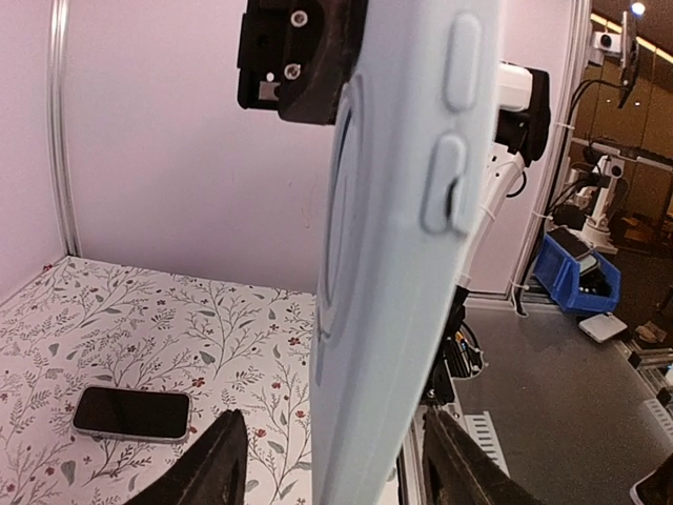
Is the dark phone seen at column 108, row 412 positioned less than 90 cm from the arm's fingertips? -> yes
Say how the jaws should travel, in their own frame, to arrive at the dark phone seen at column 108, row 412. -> left by 27.0 cm; down by 23.7 cm; forward by 15.8 cm
